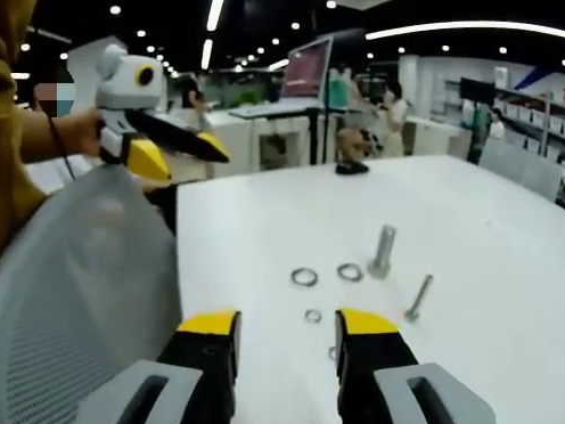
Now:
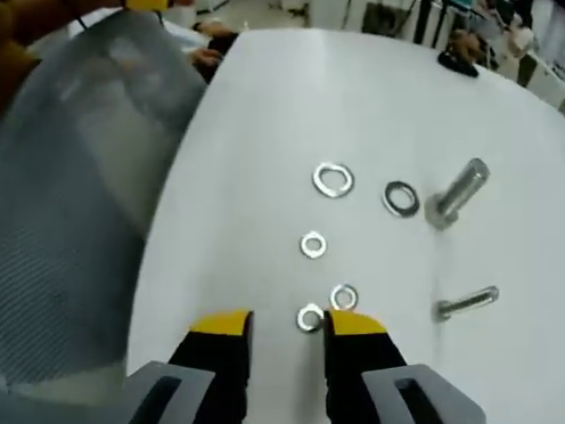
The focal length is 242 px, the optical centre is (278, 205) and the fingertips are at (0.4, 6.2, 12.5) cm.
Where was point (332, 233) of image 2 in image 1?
[318, 306]
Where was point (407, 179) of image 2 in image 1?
[348, 260]
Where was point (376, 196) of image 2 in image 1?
[334, 277]
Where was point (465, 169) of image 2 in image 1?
[381, 234]
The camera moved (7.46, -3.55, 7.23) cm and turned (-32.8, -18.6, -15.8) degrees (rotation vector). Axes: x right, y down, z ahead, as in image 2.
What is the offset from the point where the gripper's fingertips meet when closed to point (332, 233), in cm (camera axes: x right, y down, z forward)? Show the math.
Match in image 1: (318, 306)
Lens distortion: small
With the camera's turn undone = (318, 306) rotated by (32.8, 18.6, 15.8) degrees = (389, 183)
Disparity in x = 389 − 332 = 57 px
Pixels from centre = 389 − 278 = 111 px
Depth = (focal length × move right − pixels from centre × move ahead) / disparity = (242 × 7.46 − 111 × 7.23) / 57 = (1805.32 − 802.53) / 57 = 1002.79 / 57 = 17.6 cm
Right of the camera = (x − centre x) × depth / focal length = (332 − 278) × 17.6 / 242 = 3.9 cm
Down from the camera = (y − centre y) × depth / focal length = (233 − 205) × 17.6 / 242 = 2.0 cm
From the fingertips = (right, down, depth) − fingertips = (3.9, 2.0, 17.6) − (0.4, 6.2, 12.5) = (3.5, -4.2, 5.1) cm
Between the fingers? no
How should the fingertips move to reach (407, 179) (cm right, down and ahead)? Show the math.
Match in image 1: (348, 260)
Lens distortion: too large to triangulate
Depth by eye ≈ 19.9 cm
Right of the camera ≈ 11.8 cm
Down from the camera ≈ -2.4 cm
From the fingertips = (right, down, depth) − fingertips = (11.8, -2.4, 19.9) − (0.4, 6.2, 12.5) = (11.4, -8.6, 7.4) cm
Between the fingers? no
